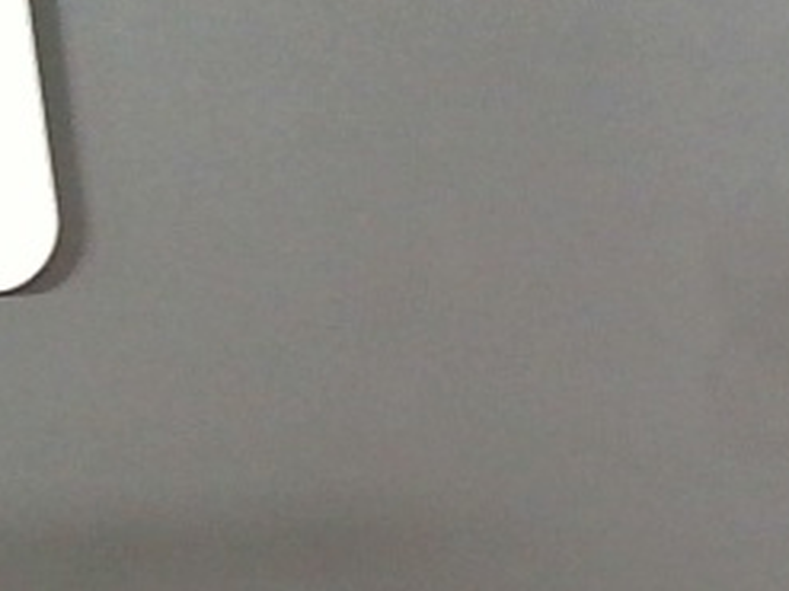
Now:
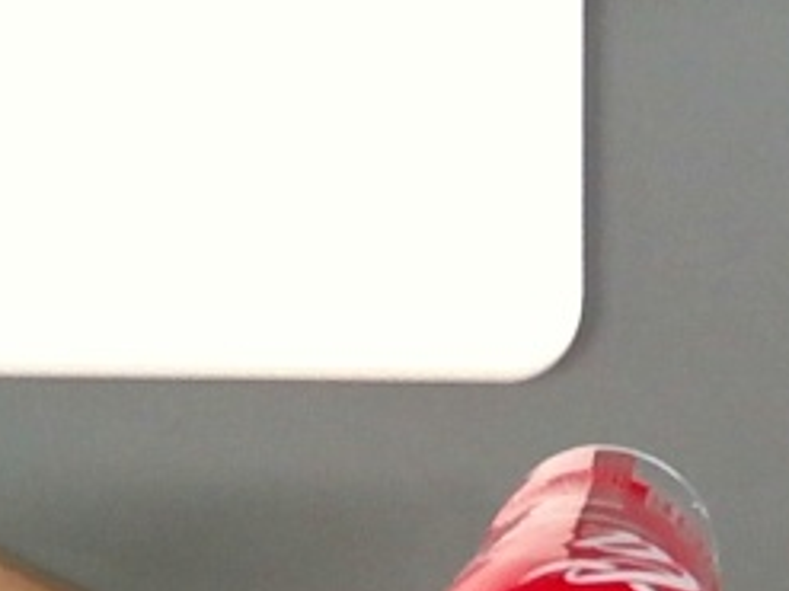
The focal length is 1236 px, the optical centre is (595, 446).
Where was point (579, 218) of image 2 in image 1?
[48, 134]
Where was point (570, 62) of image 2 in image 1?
out of view
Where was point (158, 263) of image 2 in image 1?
out of view
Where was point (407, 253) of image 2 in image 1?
out of view
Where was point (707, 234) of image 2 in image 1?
[174, 144]
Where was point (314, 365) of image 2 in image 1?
out of view
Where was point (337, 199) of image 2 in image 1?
out of view
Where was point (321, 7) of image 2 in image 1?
out of view
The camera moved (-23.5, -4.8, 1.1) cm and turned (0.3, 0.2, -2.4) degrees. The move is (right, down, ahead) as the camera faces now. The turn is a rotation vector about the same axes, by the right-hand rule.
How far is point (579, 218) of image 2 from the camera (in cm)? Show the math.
Same point in image 1: (48, 134)
Lens distortion: small
Corrected for the turn = (48, 134) rotated by (-0.3, -0.2, 2.4) degrees = (57, 118)
Disparity in x = 57 - 579 = -522 px
Pixels from centre = 57 - 595 = -538 px
Depth = (focal length * move right - pixels from centre * move ahead) / disparity = (1236 * (-23.5) - (-538) * 1.1) / (-522) = (-29046 - (-591.8)) / (-522) = -28454.2 / (-522) = 54.5 cm
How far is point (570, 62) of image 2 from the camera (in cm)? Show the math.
Same point in image 1: out of view, so can't triangulate
Estimated depth ≈ 52.5 cm
